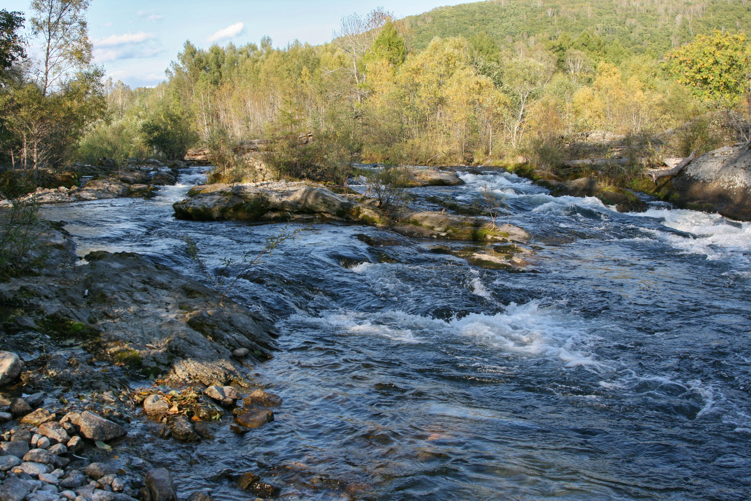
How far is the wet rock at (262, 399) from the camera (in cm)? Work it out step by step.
Endpoints: (243, 399), (282, 400)
Actual span: about 36.9 cm
Span in the image = sqrt((282 - 243)^2 + (400 - 399)^2) = 39 px
Focal length: about 460 px
Depth = focal length * actual span / span in the image = 460 * 36.9 / 39 = 435.2 cm
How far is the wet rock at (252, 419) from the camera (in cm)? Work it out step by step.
Endpoints: (237, 424), (272, 411)
Actual span: about 32.1 cm
Span in the image = sqrt((272 - 237)^2 + (424 - 411)^2) = 37 px
Depth = focal length * actual span / span in the image = 460 * 32.1 / 37 = 399.1 cm
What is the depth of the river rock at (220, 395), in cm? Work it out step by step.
Endpoints: (208, 387), (235, 402)
Actual span: about 29.0 cm
Span in the image = sqrt((235 - 208)^2 + (402 - 387)^2) = 31 px
Depth = focal length * actual span / span in the image = 460 * 29.0 / 31 = 430.3 cm
